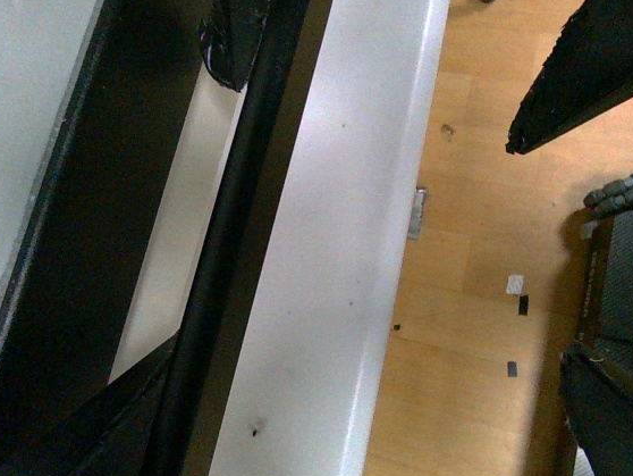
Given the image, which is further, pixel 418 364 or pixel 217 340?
pixel 418 364

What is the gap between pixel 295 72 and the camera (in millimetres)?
81

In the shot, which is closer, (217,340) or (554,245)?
(217,340)

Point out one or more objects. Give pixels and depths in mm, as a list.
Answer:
- black bar handle [219,281]: 78 mm

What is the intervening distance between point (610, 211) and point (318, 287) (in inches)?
29.68

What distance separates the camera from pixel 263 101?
0.256 feet

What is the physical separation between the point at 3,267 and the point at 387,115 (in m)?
0.200

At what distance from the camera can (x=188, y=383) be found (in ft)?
0.254

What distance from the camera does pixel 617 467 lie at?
7.9 centimetres

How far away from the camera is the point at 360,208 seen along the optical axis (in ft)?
0.783

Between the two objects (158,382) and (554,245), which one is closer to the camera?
(158,382)

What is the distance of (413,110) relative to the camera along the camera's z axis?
24.1 centimetres

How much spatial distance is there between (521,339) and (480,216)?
0.849 ft

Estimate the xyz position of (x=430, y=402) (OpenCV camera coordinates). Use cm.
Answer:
(23.0, 33.2, 90.3)

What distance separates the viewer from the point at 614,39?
0.087 m

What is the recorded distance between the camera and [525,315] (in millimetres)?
879

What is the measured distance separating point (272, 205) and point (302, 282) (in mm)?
156

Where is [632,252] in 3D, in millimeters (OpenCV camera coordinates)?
(516, 24, 717)
